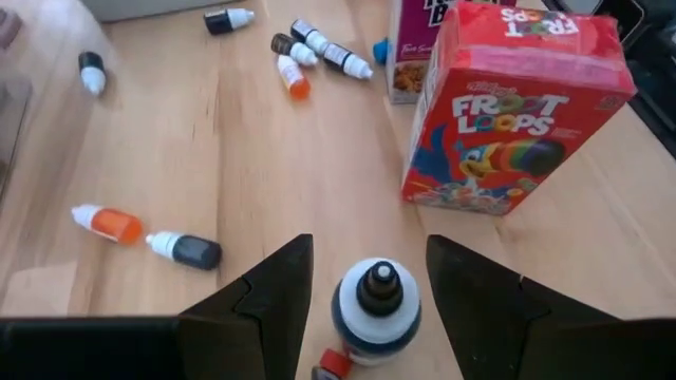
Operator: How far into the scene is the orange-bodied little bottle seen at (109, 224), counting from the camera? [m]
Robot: 0.219 m
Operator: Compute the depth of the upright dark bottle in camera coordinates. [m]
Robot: 0.106 m
